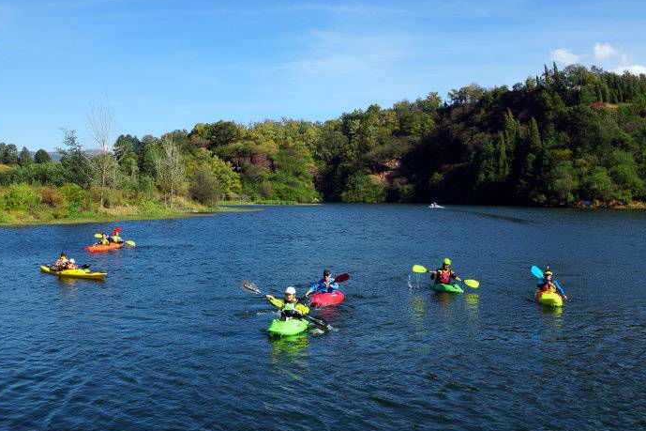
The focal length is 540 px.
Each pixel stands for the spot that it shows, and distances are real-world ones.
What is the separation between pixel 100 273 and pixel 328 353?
17.5 metres

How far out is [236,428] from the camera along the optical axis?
12.8 m

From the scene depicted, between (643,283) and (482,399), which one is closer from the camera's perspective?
(482,399)

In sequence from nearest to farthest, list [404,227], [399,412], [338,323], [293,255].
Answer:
[399,412] → [338,323] → [293,255] → [404,227]

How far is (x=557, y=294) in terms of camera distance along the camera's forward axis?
23872mm

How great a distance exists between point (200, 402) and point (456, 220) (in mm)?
62360

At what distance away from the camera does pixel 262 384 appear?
50.1 ft

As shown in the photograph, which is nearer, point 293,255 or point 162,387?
point 162,387

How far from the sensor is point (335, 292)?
2465 centimetres

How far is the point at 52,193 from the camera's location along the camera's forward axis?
63.6 m

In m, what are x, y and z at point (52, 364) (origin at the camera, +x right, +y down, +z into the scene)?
(-8.34, 4.59, 16.67)

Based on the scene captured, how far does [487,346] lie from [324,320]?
6442 millimetres

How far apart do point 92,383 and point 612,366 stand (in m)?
15.4

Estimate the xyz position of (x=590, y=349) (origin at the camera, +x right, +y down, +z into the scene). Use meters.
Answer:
(8.95, 4.49, 18.10)

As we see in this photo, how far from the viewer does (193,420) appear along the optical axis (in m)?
13.2

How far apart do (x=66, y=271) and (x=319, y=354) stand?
19021mm

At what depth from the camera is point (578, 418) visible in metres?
13.2

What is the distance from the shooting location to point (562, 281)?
1186 inches

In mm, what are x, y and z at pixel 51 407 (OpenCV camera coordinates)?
(-6888, 4872, 13725)

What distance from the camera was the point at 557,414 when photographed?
44.0 ft

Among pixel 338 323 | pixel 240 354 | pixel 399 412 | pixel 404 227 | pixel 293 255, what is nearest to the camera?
pixel 399 412

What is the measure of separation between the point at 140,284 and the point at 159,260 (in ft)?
27.6

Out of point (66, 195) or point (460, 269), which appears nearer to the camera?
point (460, 269)
